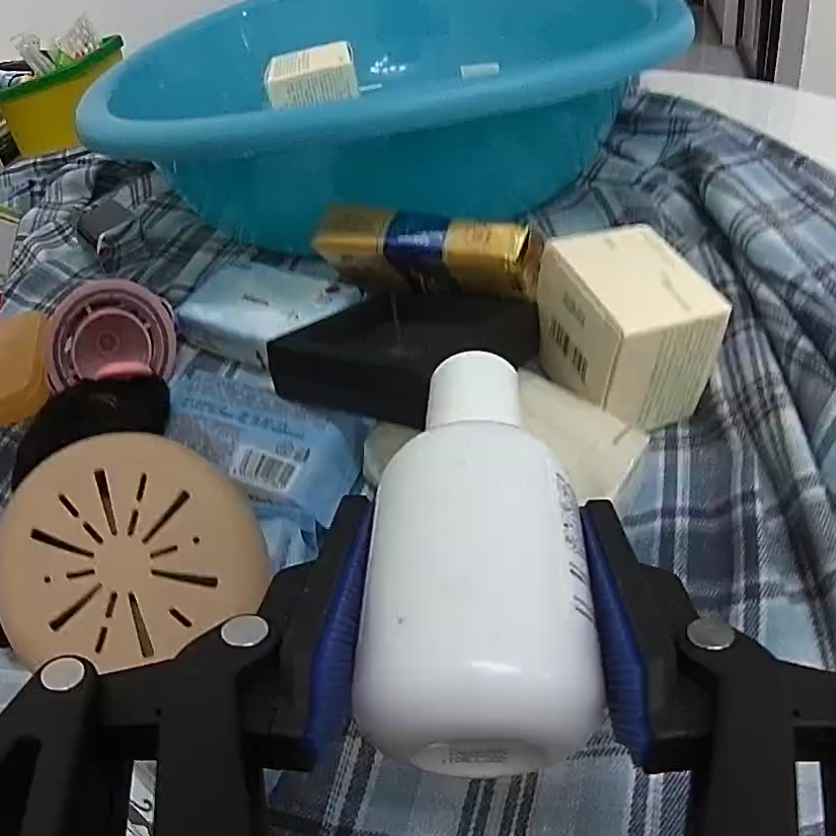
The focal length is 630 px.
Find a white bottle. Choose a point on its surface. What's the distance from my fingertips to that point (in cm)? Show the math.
Where the fingertips would meet: pixel (471, 528), depth ≈ 12.9 cm
White bottle: pixel (478, 558), depth ≈ 8.8 cm
Forward = object depth - fingertip depth = 8.8 - 12.9 = -4.1 cm
Right of the fingertips ≈ 0.1 cm
Down from the fingertips ≈ -0.7 cm
Straight-line distance = √(forward² + right² + down²) = √((-4.1)² + 0.1² + (-0.7)²) = 4.2 cm
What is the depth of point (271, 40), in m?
0.406
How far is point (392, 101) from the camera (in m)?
0.190
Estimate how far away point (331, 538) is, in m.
0.098
